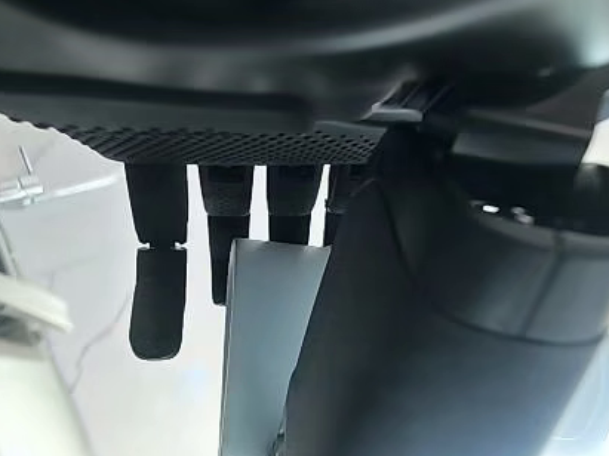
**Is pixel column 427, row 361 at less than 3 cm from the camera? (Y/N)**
N

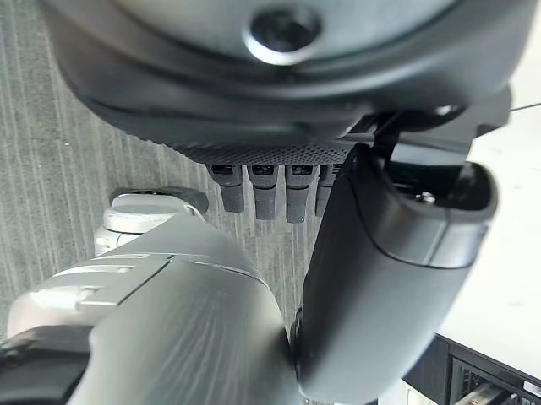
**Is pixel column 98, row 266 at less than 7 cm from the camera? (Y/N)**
N

